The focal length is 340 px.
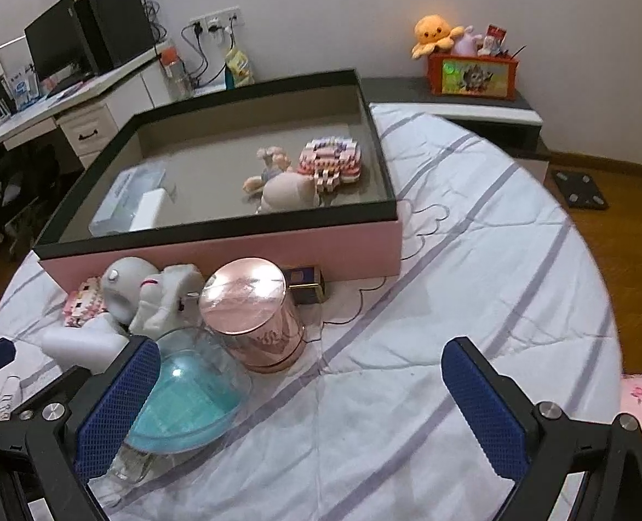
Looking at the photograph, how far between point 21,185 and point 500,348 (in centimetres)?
201.3

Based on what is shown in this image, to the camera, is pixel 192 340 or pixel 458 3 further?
pixel 458 3

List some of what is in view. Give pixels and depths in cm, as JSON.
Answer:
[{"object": "small dark box", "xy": [305, 283], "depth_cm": 19.4}, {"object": "striped sheet", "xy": [415, 307], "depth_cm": 18.9}, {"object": "rose-gold canister", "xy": [253, 313], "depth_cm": 15.0}]

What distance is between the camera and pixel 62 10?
0.86 m

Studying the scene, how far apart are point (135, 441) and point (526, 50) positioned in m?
1.57

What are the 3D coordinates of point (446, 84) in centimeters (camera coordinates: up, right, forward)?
(60.5, 44.9, 100.7)

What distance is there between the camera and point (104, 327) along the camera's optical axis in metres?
0.17

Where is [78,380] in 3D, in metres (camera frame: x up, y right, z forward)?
(-0.058, -0.112, 0.121)

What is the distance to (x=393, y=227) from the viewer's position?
179 millimetres

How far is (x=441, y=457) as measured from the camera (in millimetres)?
131

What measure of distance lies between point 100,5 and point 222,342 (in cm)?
138.0

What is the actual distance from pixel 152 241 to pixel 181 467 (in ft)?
0.44

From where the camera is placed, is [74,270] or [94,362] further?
[74,270]

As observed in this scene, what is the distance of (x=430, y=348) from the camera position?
170 mm

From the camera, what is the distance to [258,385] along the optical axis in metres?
0.17

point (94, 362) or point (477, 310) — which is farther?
point (477, 310)

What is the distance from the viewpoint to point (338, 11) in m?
1.03

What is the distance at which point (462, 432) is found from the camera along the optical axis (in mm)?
137
